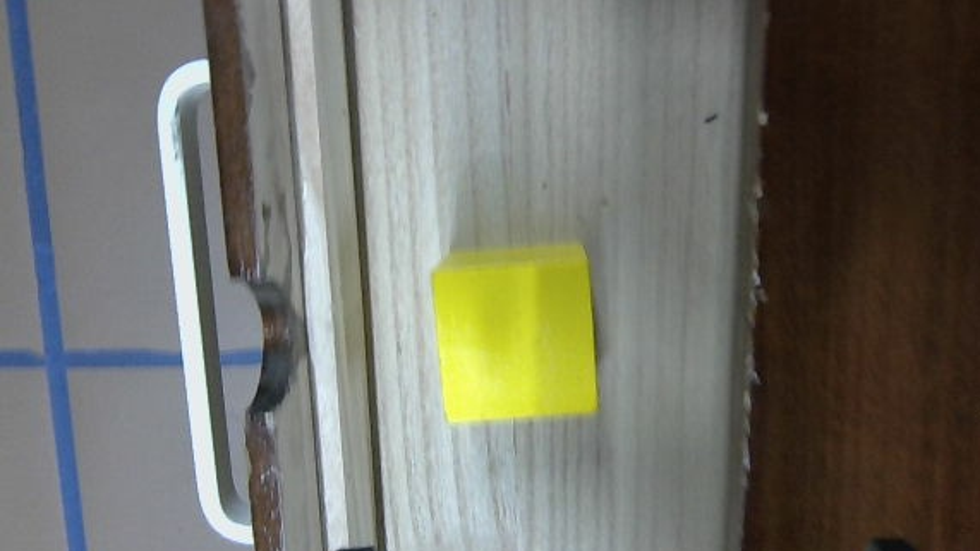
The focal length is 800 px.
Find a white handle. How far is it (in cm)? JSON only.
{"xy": [227, 512], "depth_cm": 27.8}
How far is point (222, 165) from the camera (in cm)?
21.9
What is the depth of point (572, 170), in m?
0.29
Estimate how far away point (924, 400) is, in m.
0.21
